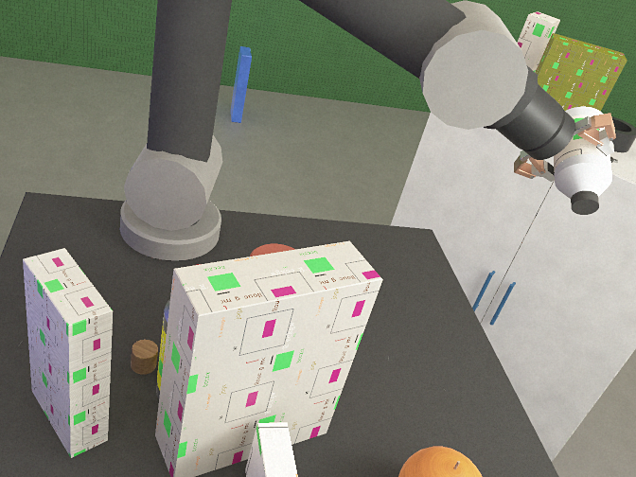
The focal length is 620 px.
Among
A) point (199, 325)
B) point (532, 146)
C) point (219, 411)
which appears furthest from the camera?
point (532, 146)

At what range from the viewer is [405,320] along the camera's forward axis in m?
0.831

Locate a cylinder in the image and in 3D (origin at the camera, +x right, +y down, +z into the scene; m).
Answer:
[144,357], at (-0.183, 0.125, 0.647)

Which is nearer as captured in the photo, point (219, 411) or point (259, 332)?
point (259, 332)

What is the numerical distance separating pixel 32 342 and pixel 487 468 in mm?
479

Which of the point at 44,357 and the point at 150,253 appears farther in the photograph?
the point at 150,253

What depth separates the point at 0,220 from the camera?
85.49 inches

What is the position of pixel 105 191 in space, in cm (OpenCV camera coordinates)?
(-85.3, -18.8, 245.6)

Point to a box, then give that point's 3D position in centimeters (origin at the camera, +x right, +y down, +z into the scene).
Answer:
(68,349), at (-19.7, 8.8, 48.3)

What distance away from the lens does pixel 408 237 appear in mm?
999

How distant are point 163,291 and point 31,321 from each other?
0.235 m

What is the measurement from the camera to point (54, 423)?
57.7cm

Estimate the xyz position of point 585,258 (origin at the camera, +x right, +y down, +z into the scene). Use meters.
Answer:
(0.653, 0.050, 1.538)

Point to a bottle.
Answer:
(582, 168)

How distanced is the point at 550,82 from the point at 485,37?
0.960m

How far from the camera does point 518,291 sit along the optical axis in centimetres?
167.4

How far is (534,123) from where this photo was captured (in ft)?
2.301

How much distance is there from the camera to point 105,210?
2.881 feet

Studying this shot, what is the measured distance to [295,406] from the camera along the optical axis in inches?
23.22

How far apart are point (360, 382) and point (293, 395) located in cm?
16.5
